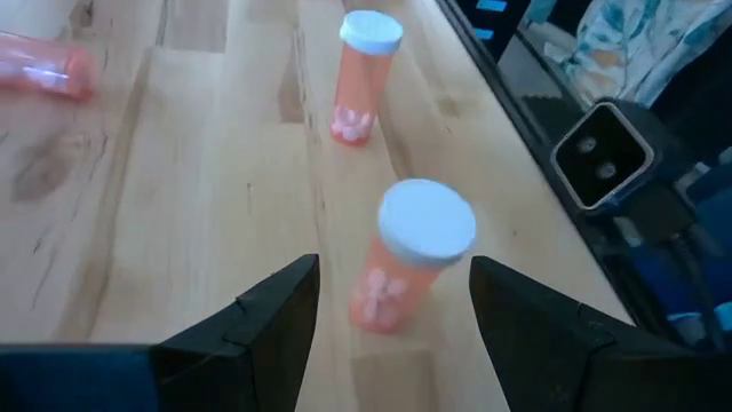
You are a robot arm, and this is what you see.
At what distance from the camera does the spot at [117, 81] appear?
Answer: 8 in from the camera.
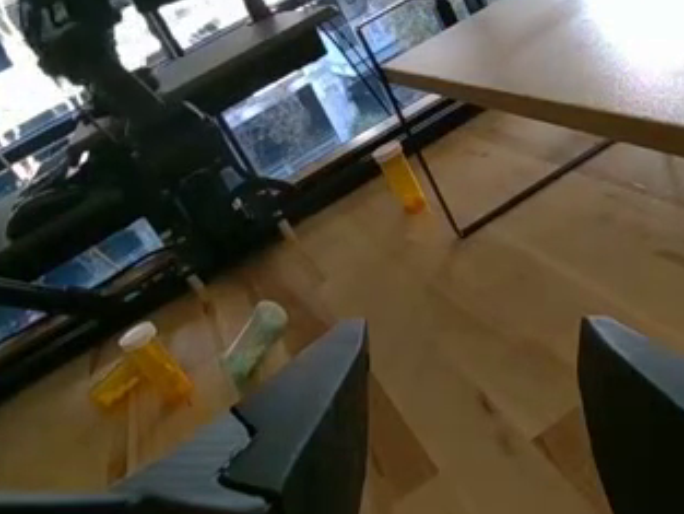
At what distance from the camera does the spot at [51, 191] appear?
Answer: 44 in from the camera.
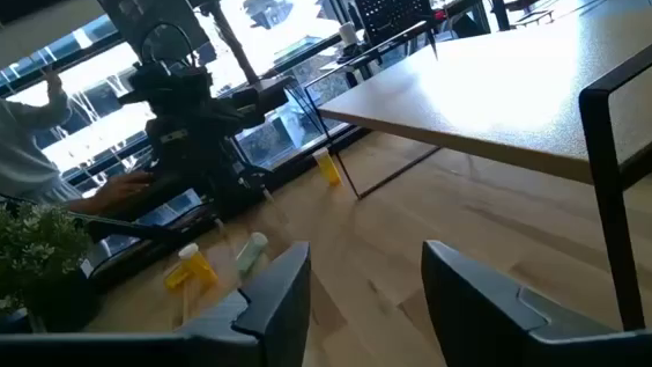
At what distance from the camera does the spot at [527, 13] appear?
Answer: 147 in from the camera.
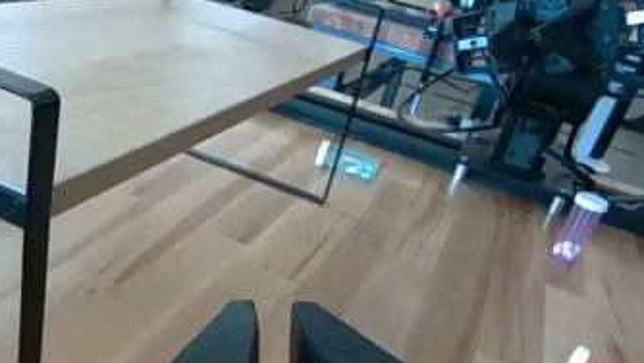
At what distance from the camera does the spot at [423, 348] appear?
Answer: 17 in from the camera.
